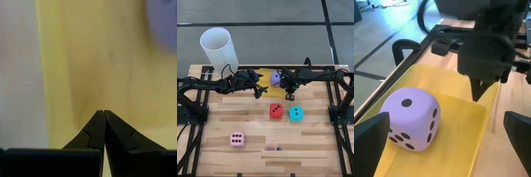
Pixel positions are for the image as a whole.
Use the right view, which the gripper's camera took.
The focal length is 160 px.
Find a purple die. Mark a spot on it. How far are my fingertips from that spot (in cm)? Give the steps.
Where the fingertips would meet: pixel (449, 118), depth ≈ 11.0 cm
Purple die: pixel (409, 118), depth ≈ 23.2 cm
Forward = object depth − fingertip depth = 23.2 − 11.0 = 12.2 cm
Right of the fingertips ≈ -4.7 cm
Down from the fingertips ≈ 2.2 cm
Total distance = √(forward² + right² + down²) = √(12.2² + (-4.7)² + 2.2²) = 13.3 cm
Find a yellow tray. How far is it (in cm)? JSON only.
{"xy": [470, 130], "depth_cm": 30.0}
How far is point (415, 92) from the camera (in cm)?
27.1
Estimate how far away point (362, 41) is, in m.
2.619
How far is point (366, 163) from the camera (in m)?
0.078
